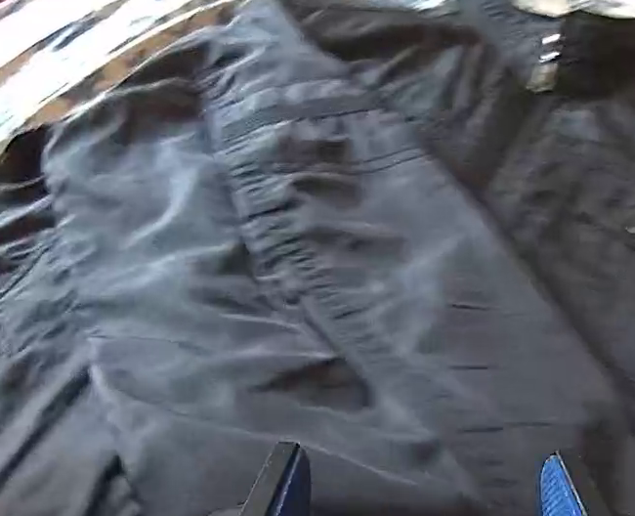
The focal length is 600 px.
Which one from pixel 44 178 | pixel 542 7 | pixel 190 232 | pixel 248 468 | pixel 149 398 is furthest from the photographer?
pixel 542 7

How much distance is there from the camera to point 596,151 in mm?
298

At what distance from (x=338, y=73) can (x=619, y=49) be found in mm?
193

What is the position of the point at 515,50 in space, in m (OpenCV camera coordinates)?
(0.133, -0.148, 0.388)

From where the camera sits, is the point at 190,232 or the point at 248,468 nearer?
the point at 248,468

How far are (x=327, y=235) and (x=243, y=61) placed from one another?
6.56 inches

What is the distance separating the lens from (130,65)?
0.455 metres

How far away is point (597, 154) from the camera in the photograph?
0.972ft

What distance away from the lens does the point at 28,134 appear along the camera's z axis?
1.100 feet

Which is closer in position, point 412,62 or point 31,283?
point 31,283

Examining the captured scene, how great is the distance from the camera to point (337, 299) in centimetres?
22.5

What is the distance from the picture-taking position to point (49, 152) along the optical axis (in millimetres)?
323

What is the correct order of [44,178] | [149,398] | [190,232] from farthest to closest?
[44,178] → [190,232] → [149,398]

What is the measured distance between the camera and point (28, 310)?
252 mm

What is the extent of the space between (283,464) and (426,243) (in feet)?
0.529

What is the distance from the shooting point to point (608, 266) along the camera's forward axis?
0.237 metres

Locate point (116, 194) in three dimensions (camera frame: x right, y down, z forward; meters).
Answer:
(-0.103, -0.033, 0.294)

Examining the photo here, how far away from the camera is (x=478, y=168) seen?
0.297 m

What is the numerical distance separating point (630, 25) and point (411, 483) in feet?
1.181

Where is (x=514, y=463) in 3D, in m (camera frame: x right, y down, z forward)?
(0.055, 0.059, 0.159)

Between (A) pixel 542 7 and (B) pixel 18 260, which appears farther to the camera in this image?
(A) pixel 542 7

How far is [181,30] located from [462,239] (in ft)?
1.134

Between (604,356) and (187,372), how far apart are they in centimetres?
14.7
